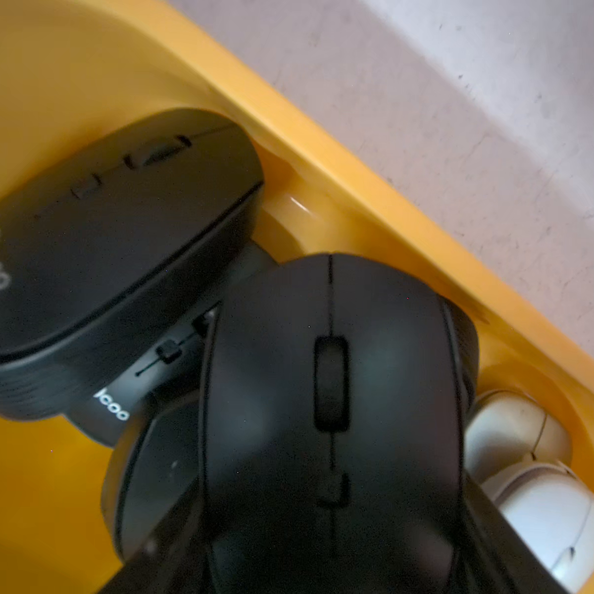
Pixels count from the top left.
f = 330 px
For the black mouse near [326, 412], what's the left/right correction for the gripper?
Should be 0.4 centimetres left.
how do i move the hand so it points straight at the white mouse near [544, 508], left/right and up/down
Translate 6.9 centimetres right and 2.4 centimetres down.
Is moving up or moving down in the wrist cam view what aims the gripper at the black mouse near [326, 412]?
Go up.
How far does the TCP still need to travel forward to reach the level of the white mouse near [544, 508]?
1.0 centimetres in the pointing direction.
